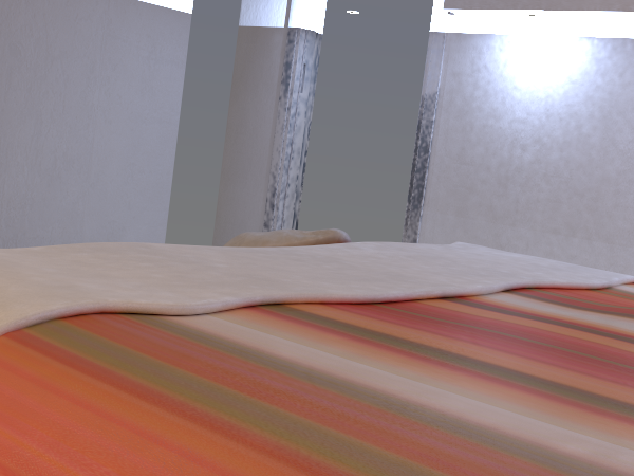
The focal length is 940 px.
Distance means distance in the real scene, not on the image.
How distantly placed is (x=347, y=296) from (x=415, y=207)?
2.97 metres

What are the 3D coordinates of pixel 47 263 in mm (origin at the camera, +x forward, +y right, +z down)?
(1413, -393, 37)

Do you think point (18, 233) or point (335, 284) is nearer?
point (335, 284)

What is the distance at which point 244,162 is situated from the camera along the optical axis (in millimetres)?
5172

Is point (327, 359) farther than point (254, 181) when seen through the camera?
No

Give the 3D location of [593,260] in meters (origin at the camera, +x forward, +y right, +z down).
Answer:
(3.76, 1.13, 0.09)

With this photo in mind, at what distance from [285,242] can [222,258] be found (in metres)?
0.55

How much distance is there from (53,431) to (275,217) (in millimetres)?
4119

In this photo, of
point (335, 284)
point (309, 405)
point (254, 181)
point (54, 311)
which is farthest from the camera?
point (254, 181)

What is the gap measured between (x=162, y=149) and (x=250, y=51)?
29.0 inches

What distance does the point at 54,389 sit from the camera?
94cm

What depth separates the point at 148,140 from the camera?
490 centimetres

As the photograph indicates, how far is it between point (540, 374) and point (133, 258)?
2.37 feet

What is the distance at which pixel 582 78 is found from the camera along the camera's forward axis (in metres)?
3.79

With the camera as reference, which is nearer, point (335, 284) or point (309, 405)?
point (309, 405)

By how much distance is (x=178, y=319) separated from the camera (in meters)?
1.19

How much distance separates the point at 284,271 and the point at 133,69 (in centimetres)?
340

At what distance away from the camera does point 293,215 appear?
5.05 metres

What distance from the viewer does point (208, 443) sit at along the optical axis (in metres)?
0.81

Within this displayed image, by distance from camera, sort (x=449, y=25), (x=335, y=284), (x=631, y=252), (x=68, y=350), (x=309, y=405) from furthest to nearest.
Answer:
1. (x=449, y=25)
2. (x=631, y=252)
3. (x=335, y=284)
4. (x=68, y=350)
5. (x=309, y=405)

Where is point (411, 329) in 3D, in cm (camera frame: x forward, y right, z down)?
(129, 13, 13)

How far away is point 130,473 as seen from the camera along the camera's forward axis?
0.81 meters

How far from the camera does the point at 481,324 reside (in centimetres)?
138
